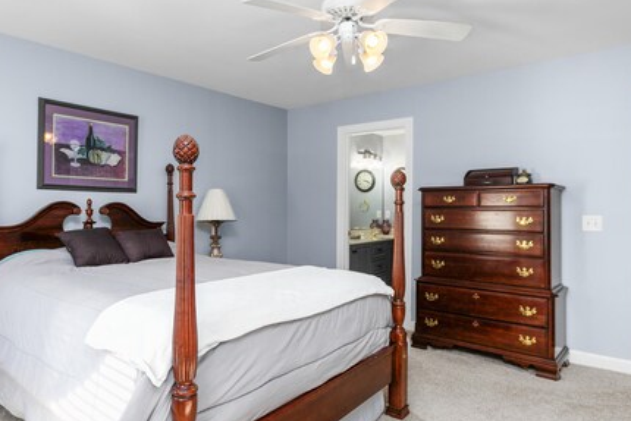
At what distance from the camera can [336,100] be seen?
5.07 meters

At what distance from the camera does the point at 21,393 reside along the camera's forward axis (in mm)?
2168

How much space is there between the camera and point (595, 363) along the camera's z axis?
12.1 ft

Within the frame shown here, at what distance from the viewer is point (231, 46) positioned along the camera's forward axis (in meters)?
3.30

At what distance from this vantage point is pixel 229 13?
2771mm

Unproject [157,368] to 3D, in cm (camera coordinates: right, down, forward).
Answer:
(-49, 49, 134)

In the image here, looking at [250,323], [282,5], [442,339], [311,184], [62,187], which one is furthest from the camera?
[311,184]

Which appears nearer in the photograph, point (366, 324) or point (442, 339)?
point (366, 324)

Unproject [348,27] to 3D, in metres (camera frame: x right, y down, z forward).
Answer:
(0.15, -0.91, 2.32)

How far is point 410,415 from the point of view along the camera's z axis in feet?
8.73

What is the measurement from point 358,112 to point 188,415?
405cm

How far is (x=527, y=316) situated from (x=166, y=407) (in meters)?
2.94

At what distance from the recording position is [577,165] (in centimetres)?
379

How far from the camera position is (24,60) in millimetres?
3054

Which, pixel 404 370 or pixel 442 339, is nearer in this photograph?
pixel 404 370

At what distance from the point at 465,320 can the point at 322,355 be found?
2090 mm

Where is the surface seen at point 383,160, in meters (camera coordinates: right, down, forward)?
(0.99, -0.74, 6.96)

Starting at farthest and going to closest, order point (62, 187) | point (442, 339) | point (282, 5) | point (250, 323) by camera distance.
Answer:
1. point (442, 339)
2. point (62, 187)
3. point (282, 5)
4. point (250, 323)

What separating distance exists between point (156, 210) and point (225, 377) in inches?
106

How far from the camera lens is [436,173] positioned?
445cm

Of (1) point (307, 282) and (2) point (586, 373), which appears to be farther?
(2) point (586, 373)

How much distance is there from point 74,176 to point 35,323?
168cm

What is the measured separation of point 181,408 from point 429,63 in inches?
134
